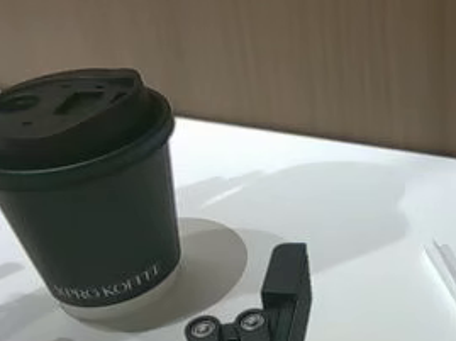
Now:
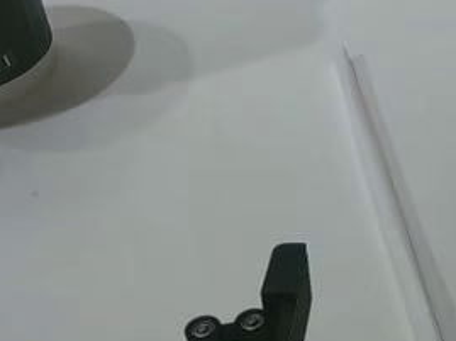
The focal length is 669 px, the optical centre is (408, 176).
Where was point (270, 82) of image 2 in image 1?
[371, 273]
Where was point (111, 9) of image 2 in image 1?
[215, 219]
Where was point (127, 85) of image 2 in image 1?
[248, 285]
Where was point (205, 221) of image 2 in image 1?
out of view
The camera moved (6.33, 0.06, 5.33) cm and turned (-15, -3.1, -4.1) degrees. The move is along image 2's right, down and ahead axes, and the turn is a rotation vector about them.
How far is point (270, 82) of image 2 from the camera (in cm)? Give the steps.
In image 1: (371, 273)
Lens distortion: small
With the camera's turn undone = (371, 273) rotated by (15, 3.1, 4.1) degrees = (407, 95)
Parallax in x = 407 - 270 = 137 px
Pixels from centre = 407 - 408 = -1 px
Depth = (focal length × move right - pixels from centre × move ahead) / parallax = (669 × 6.33 - (-1) × 5.33) / 137 = (4234.77 - (-5.33)) / 137 = 4240.1 / 137 = 30.9 cm
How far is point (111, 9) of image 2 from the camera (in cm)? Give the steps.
In image 1: (215, 219)
Lens distortion: small
With the camera's turn undone = (215, 219) rotated by (15, 3.1, 4.1) degrees = (254, 30)
Parallax in x = 254 - 111 = 143 px
Pixels from centre = 254 - 408 = -154 px
Depth = (focal length × move right - pixels from centre × move ahead) / parallax = (669 × 6.33 - (-154) × 5.33) / 143 = (4234.77 - (-820.82)) / 143 = 5055.59 / 143 = 35.4 cm
